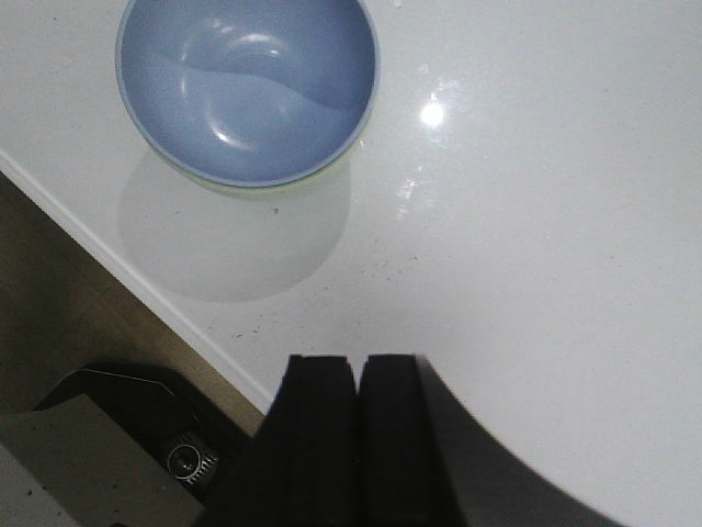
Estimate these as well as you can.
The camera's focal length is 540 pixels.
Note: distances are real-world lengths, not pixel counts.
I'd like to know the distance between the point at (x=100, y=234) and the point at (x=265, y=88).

135 millimetres

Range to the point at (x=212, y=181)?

275 millimetres

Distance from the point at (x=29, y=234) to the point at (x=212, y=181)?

938 millimetres

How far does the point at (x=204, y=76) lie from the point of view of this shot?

330 millimetres

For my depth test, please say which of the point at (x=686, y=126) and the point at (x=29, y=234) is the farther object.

the point at (x=29, y=234)

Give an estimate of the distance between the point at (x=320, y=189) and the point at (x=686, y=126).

249 millimetres

